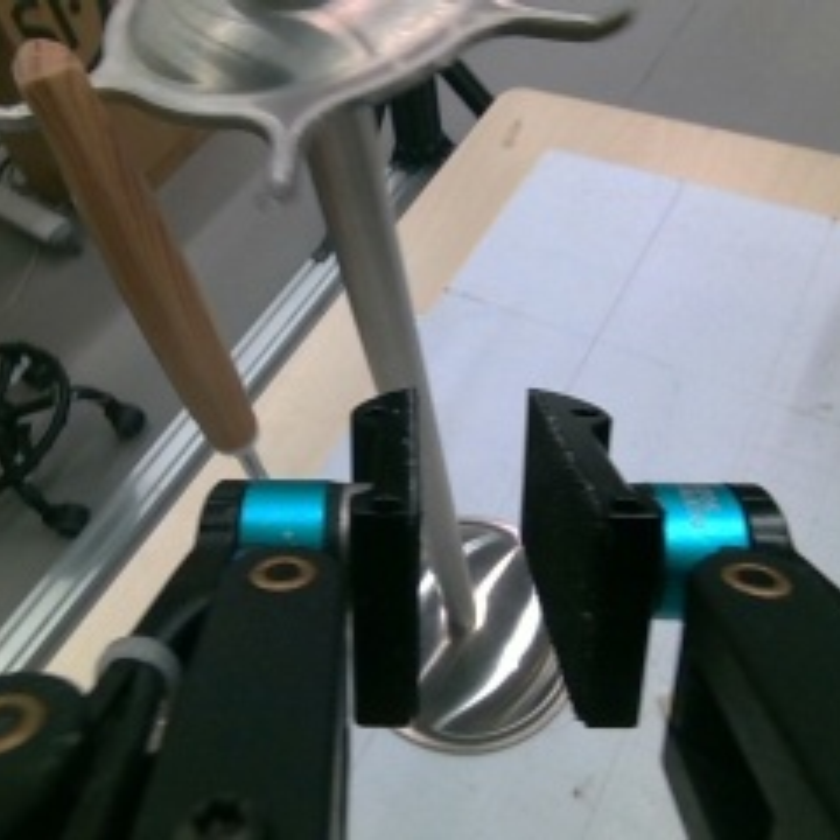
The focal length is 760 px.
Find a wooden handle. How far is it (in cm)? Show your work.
Position in the image: (117, 211)
Edges: (108, 260), (167, 230)
Span in pixels = √((167 - 108)² + (260 - 230)²) = 66 px
Real span ≈ 1.5 cm
Depth = focal length × real span / span in pixels = 760 × 1.5 / 66 = 17.3 cm
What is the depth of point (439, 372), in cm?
57.9
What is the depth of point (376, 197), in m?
0.19
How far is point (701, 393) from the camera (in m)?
0.54
